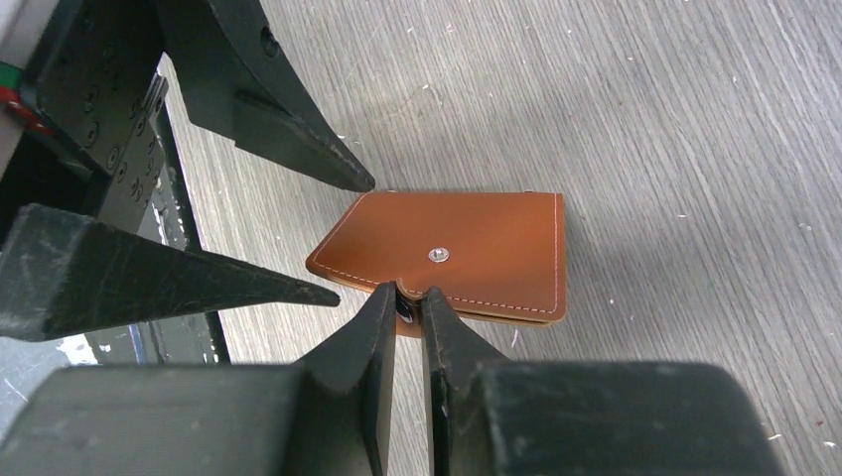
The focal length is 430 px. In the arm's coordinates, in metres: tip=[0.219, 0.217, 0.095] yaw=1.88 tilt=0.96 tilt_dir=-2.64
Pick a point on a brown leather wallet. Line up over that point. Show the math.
Brown leather wallet: at (472, 243)
Where the gripper would land: (407, 295)
Error right in the picture: about 0.018 m
Error up in the picture: about 0.020 m
Picture right, in the arm's axes = (cos(yaw), sin(yaw)) = (cos(1.88), sin(1.88)) = (-0.304, 0.953)
Picture up, in the arm's axes = (-sin(yaw), cos(yaw)) = (-0.953, -0.304)
Move = error right * picture right + error up * picture up = 0.018 * (-0.304, 0.953) + 0.020 * (-0.953, -0.304) = (-0.025, 0.011) m
Goal = tip + move = (0.219, 0.217) + (-0.025, 0.011) = (0.194, 0.228) m
Length of the move = sqrt((-0.025)^2 + 0.011^2) = 0.027 m
Lined up to begin with (within 0.02 m)? 0.027 >= 0.02, so no
